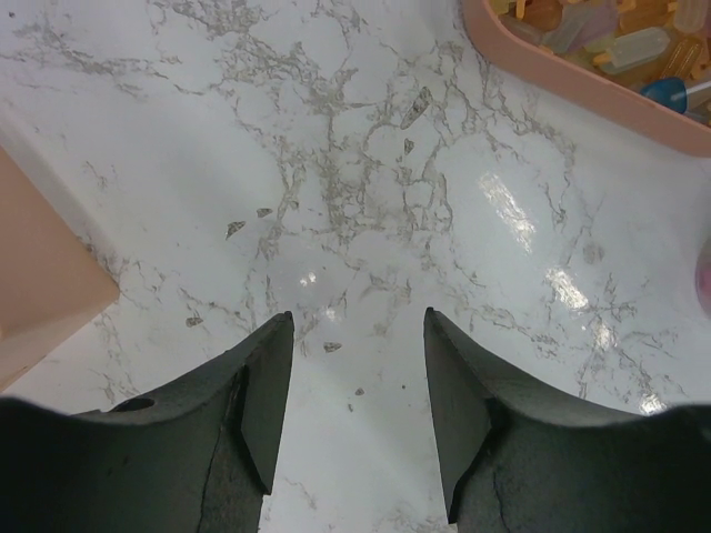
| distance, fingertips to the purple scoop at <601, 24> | 20.0 centimetres. |
